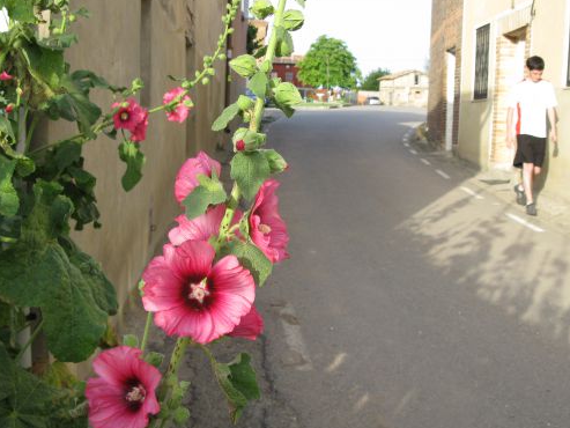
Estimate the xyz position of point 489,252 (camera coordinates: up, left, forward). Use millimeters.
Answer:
(-393, -2078, 8223)

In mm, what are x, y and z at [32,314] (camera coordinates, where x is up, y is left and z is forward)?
(-329, 830, 2682)

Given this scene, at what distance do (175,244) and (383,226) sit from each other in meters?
8.54

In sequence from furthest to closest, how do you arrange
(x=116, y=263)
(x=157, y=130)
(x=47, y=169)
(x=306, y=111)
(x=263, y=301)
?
(x=306, y=111), (x=157, y=130), (x=263, y=301), (x=116, y=263), (x=47, y=169)

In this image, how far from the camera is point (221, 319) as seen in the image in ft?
4.00

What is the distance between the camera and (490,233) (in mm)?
9330

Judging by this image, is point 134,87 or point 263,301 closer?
point 134,87

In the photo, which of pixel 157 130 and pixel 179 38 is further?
pixel 179 38

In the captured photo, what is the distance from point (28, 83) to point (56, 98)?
0.17 metres

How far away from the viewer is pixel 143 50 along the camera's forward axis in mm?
6992

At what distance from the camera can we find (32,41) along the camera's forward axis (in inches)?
63.8

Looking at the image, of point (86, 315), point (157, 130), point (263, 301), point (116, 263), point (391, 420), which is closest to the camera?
point (86, 315)

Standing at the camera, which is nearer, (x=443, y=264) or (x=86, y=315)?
(x=86, y=315)

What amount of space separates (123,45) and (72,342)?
4053 millimetres

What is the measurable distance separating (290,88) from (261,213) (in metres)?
0.21

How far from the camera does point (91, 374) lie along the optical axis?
13.6ft

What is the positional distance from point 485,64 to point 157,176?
1058 centimetres

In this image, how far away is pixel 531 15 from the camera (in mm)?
13268

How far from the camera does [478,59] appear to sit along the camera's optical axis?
17104 millimetres

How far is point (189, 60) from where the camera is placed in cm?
1160

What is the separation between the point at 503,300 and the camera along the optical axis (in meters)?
6.38

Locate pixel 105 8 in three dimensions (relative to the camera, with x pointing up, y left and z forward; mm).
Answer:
(1163, 1016, 4611)

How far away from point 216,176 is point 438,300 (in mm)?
5274
